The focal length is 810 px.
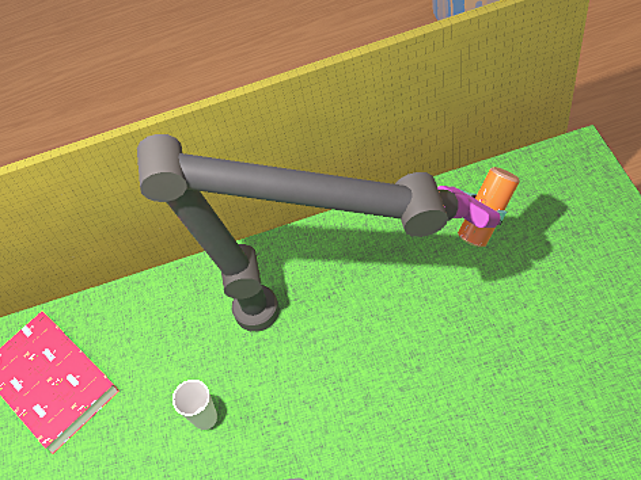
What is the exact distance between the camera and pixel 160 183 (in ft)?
3.80

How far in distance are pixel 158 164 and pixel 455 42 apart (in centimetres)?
69.2

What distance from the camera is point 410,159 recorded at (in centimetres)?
181.1

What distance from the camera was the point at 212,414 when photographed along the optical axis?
1.43m

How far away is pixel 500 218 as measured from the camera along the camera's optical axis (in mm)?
1410

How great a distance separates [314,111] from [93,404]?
0.70 metres

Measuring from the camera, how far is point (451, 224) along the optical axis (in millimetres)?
1633

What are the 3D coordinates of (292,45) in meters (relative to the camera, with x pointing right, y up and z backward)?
(-0.099, 0.689, -2.882)

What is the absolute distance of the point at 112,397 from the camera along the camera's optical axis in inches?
59.90

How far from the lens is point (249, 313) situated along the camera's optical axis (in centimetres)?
153.6

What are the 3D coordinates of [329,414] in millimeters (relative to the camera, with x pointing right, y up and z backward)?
(15, -310, -1450)

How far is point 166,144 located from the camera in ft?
3.84

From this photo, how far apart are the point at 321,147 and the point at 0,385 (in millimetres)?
799

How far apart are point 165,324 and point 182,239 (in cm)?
26.8

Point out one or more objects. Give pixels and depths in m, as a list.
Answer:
- book (48, 381): 1.521 m
- cup (193, 402): 1.461 m
